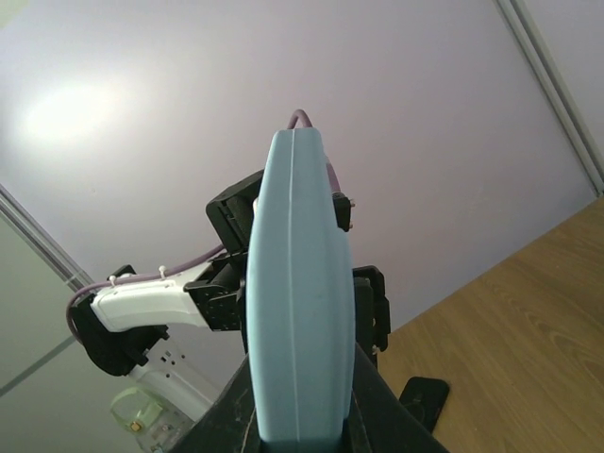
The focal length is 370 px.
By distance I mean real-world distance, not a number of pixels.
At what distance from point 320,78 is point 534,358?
58.7 cm

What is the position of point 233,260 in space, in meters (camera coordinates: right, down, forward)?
(-0.066, 0.030, 0.350)

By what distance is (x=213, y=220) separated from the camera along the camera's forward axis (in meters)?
0.33

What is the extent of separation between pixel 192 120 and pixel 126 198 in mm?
215

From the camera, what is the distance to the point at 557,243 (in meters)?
0.69

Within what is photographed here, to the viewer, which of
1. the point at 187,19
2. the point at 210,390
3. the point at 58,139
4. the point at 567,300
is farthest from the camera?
the point at 58,139

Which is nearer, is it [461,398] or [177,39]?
[461,398]

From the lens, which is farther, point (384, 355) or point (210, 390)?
point (384, 355)

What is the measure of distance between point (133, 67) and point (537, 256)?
84.5cm

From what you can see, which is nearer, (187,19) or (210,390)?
(210,390)

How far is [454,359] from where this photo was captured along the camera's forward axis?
61.7 cm

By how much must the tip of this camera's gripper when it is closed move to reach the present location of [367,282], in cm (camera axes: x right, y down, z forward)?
(4.2, 0.4, 15.2)

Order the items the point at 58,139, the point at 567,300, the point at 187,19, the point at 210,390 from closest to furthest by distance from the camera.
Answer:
the point at 210,390
the point at 567,300
the point at 187,19
the point at 58,139

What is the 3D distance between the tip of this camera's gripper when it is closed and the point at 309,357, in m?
0.04

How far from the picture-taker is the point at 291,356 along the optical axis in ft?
0.18

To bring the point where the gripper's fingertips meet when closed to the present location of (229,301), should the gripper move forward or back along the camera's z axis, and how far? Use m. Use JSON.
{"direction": "forward", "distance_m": 0.252}

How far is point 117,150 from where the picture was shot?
73.4 cm

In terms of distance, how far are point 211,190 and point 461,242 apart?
1.778ft

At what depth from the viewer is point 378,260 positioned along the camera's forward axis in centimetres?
80.4

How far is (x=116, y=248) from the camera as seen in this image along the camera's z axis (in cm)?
78.8

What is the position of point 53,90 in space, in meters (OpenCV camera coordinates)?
(-0.482, -0.265, 0.703)

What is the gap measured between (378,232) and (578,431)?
460mm

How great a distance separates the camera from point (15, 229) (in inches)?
30.08

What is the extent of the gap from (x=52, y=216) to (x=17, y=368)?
41.4cm

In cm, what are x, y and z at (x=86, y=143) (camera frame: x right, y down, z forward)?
(-43.3, -16.7, 73.0)

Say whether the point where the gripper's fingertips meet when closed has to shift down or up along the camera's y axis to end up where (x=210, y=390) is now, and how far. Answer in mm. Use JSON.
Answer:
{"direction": "down", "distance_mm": 202}

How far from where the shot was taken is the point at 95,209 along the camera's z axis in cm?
76.5
